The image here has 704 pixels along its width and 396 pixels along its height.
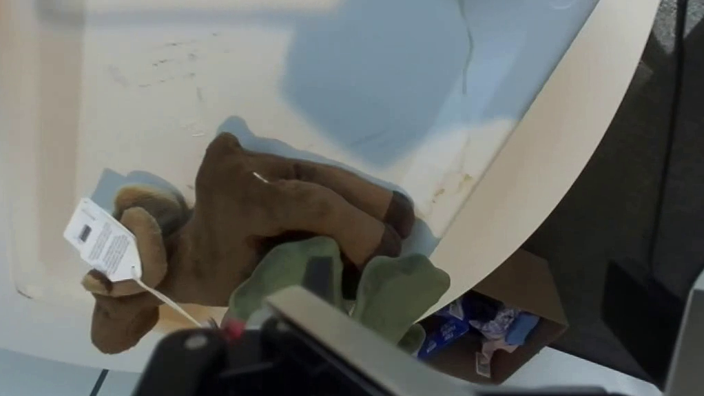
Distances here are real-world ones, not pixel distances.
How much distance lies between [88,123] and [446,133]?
20.3 cm

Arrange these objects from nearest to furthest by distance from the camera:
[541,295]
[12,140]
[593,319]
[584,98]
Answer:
[12,140] → [584,98] → [541,295] → [593,319]

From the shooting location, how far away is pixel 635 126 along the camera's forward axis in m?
1.26

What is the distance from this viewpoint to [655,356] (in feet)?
0.43

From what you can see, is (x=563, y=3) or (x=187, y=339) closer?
(x=187, y=339)

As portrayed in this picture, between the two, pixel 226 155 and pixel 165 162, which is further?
pixel 165 162

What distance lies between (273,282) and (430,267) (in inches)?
3.45

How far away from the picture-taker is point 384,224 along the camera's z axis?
291 mm

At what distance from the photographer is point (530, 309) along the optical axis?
1.28 metres

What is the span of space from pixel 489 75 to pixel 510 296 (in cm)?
113.1

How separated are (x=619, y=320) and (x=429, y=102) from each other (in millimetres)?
156

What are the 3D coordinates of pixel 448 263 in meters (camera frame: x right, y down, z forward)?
(0.104, 0.071, 0.539)

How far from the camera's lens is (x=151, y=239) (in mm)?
283

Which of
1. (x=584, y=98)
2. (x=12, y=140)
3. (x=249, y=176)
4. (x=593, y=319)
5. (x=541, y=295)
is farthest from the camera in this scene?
(x=593, y=319)

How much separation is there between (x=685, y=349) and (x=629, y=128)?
53.16 inches

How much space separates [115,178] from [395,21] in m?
0.20

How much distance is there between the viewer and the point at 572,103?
0.42 meters

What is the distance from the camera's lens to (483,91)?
261 millimetres

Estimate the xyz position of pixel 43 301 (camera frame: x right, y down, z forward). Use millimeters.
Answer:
(-229, 77, 387)

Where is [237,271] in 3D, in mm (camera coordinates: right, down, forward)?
(-63, 41, 282)

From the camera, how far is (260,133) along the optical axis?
292mm

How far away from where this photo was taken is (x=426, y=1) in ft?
0.79
